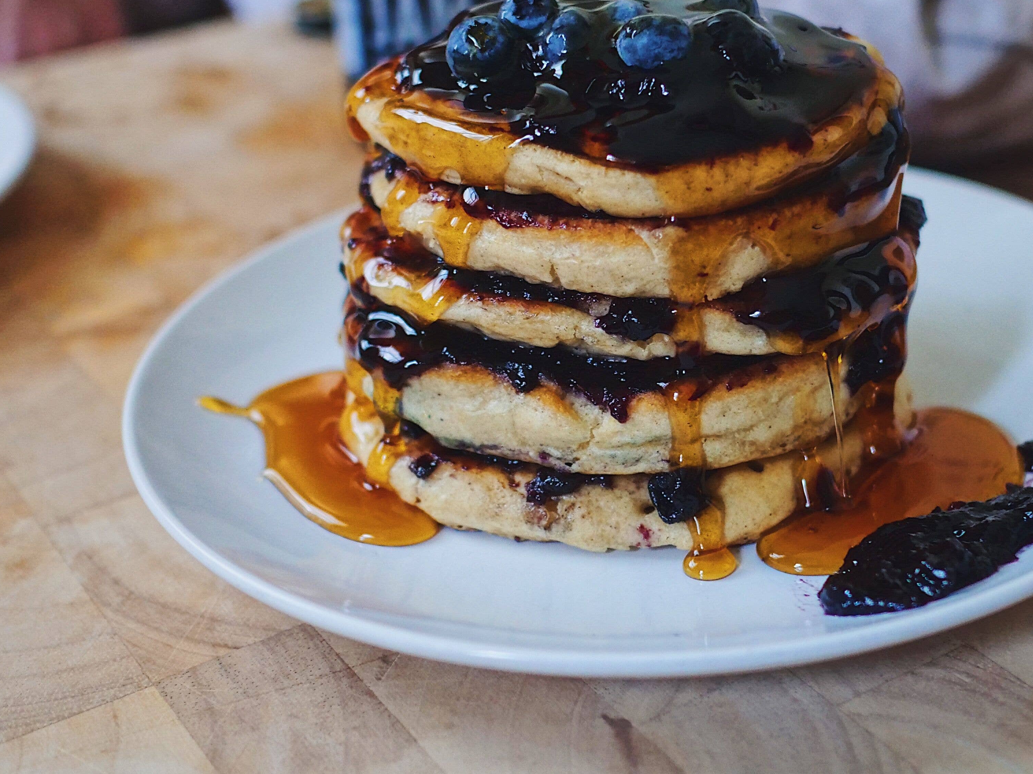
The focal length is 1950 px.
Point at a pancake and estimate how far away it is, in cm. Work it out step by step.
Pixel: (638, 321)
Edges: (351, 283), (901, 302)
Size in pixels = sqrt((901 - 351)^2 + (302 - 283)^2) = 550 px
Physical size: about 10.7 cm
Depth = focal length * physical size / size in pixels = 1950 * 10.7 / 550 = 37.9 cm
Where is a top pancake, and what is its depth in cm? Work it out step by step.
Pixel: (636, 112)
Edges: (353, 117), (899, 98)
Size in pixels = sqrt((899 - 353)^2 + (117 - 98)^2) = 546 px
Physical size: about 10.5 cm
Depth = focal length * physical size / size in pixels = 1950 * 10.5 / 546 = 37.5 cm
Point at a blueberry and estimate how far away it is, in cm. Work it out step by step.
Pixel: (745, 44)
Edges: (710, 16), (778, 70)
Size in pixels = sqrt((778 - 710)^2 + (70 - 16)^2) = 87 px
Physical size: about 1.7 cm
Depth = focal length * physical size / size in pixels = 1950 * 1.7 / 87 = 38.1 cm
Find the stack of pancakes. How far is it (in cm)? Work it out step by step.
Pixel: (630, 267)
Edges: (347, 444), (898, 94)
Size in pixels = sqrt((898 - 347)^2 + (444 - 94)^2) = 653 px
Physical size: about 12.8 cm
Depth = focal length * physical size / size in pixels = 1950 * 12.8 / 653 = 38.2 cm
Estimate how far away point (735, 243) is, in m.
0.370
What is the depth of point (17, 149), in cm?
58.3
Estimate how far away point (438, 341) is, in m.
0.393
